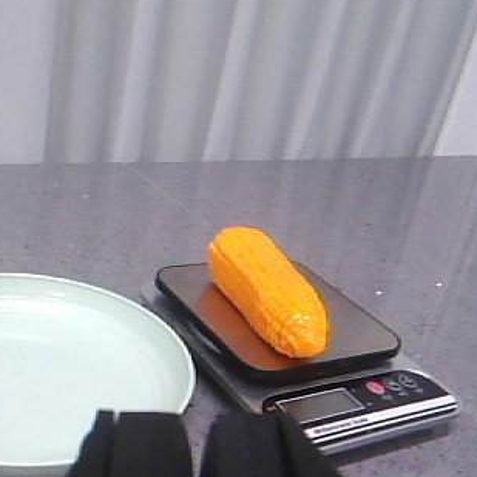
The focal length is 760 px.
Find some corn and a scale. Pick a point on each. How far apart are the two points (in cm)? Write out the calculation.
Corn: pixel (253, 272), depth ≈ 49.5 cm
Scale: pixel (352, 395), depth ≈ 47.1 cm
Difference across the image ≈ 9.8 cm
Depth difference = 49.5 − 47.1 = 2.4 cm
Distance = √(difference across the image² + depth difference²) = √(9.8² + 2.4²) = 10.1 cm
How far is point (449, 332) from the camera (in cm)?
62.6
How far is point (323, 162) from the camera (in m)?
1.03
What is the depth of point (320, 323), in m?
0.46
